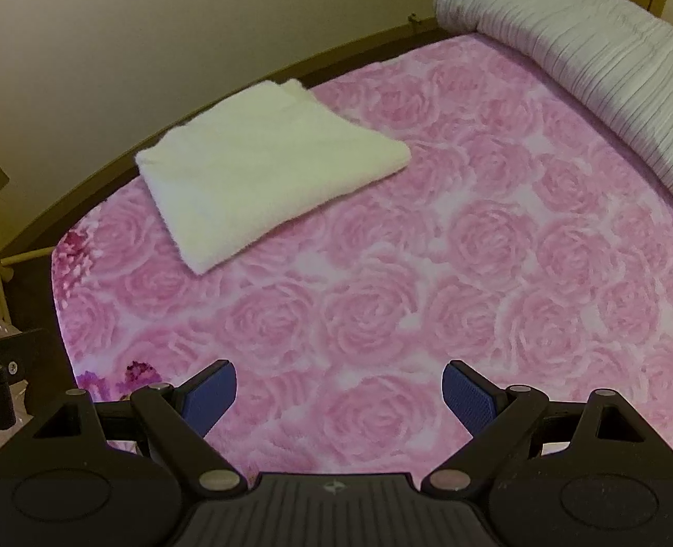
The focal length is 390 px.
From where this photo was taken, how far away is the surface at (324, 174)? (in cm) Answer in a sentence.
The distance between the lens and the surface at (324, 174) is 47.4cm.
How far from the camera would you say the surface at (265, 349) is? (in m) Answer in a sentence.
Along the camera's viewing axis, the surface at (265, 349) is 0.421m out.
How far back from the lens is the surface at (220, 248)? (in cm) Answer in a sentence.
From the lens, the surface at (220, 248) is about 44.2cm away.
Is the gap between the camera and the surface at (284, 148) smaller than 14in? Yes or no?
No.
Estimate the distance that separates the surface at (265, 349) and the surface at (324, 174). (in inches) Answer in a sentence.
Taking depth into account, the surface at (265, 349) and the surface at (324, 174) are 8.8in apart.
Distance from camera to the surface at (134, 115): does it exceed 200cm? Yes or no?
No.
